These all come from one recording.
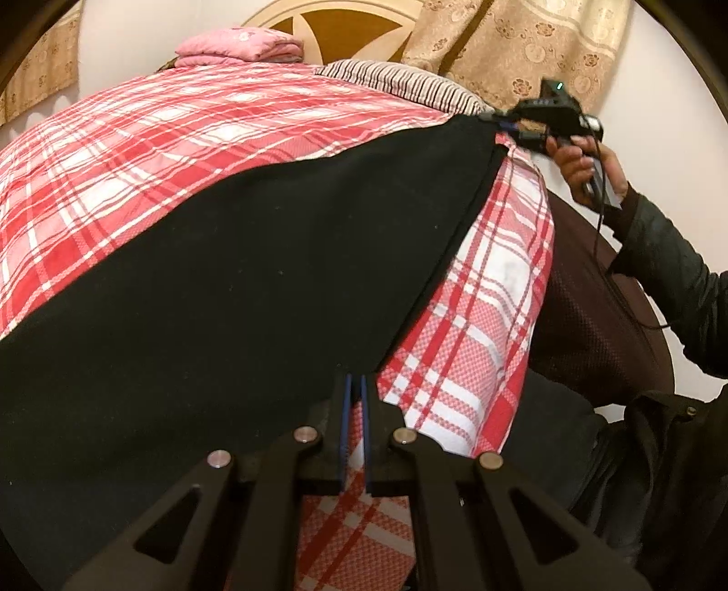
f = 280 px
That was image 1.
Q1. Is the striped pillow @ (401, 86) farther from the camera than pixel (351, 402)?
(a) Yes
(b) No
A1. a

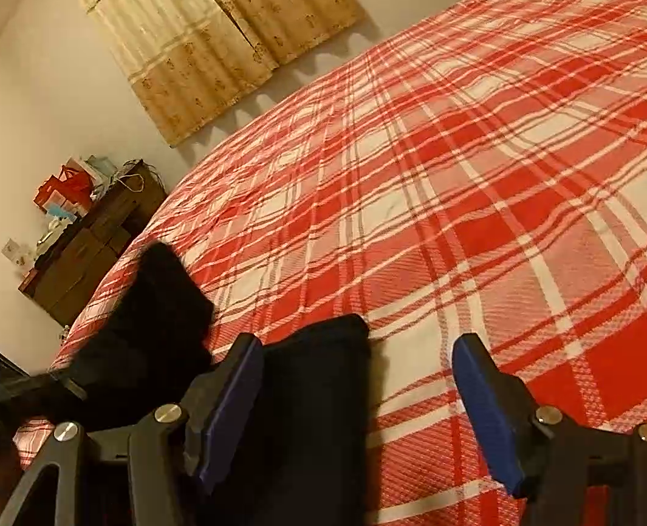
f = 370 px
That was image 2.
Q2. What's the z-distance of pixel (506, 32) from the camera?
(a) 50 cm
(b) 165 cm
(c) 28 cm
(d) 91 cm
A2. a

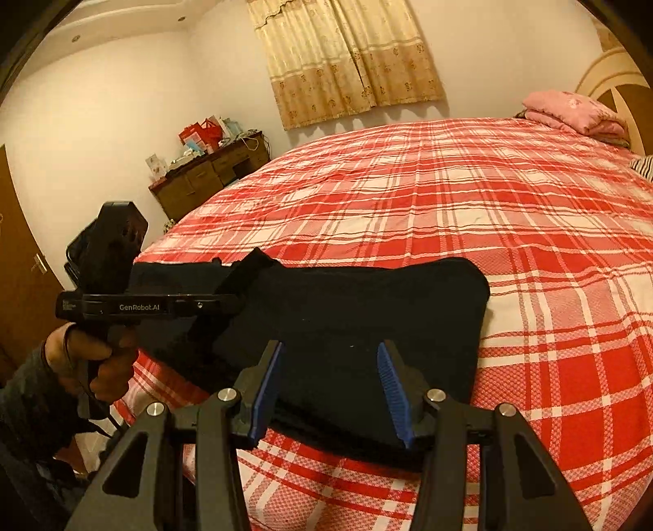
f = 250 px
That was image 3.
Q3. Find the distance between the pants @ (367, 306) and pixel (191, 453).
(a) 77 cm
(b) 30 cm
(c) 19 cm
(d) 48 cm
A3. c

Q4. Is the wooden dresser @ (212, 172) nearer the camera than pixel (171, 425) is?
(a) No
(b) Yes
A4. a

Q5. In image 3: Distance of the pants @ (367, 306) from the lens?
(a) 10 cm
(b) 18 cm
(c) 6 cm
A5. b

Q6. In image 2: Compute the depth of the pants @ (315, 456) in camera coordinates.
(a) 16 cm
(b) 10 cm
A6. a

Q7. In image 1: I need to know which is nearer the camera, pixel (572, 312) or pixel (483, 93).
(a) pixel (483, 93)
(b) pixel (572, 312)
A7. b

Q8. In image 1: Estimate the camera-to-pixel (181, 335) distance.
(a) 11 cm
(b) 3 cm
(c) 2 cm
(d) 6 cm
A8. a

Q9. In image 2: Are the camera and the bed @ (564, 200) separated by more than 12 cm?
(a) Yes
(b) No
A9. a

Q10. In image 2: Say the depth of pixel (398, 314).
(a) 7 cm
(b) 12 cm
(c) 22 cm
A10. c

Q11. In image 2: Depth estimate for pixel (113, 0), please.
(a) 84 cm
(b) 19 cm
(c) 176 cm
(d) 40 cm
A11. c

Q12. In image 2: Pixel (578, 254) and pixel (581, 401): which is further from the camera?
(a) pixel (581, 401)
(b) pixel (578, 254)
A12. b

